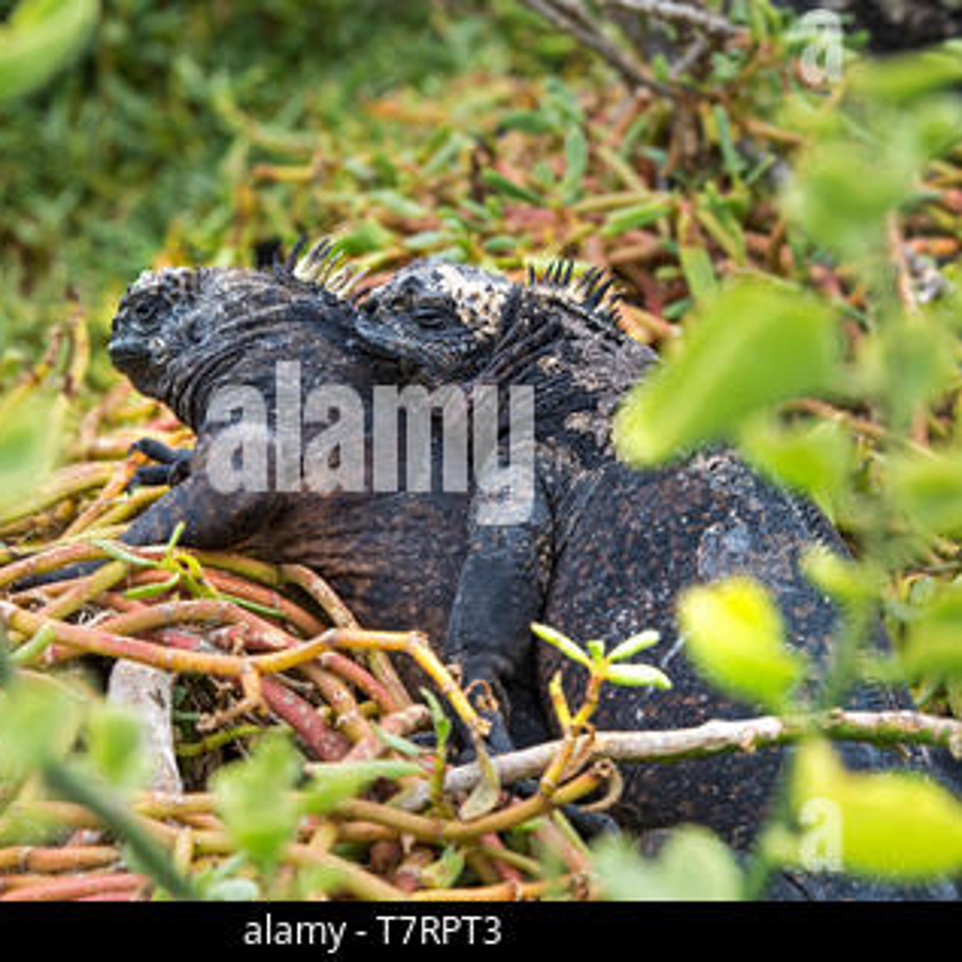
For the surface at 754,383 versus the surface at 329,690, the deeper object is the surface at 329,690.
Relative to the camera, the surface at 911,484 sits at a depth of 0.417 m.
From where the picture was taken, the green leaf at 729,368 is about 0.403 m away.
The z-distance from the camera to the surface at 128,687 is 0.590 m.
